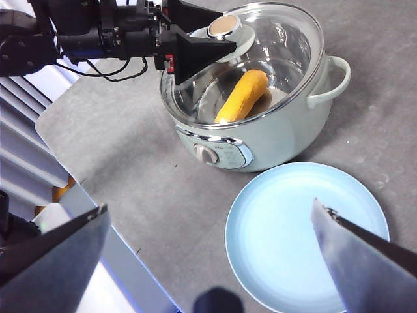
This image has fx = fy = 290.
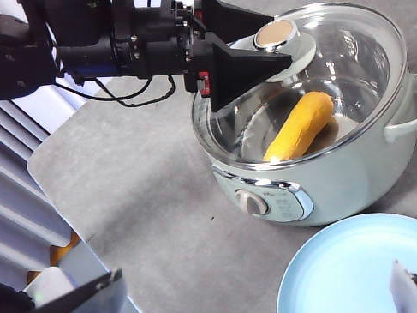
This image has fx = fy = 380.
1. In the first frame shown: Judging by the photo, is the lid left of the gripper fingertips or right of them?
Right.
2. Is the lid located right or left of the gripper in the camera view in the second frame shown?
Right.
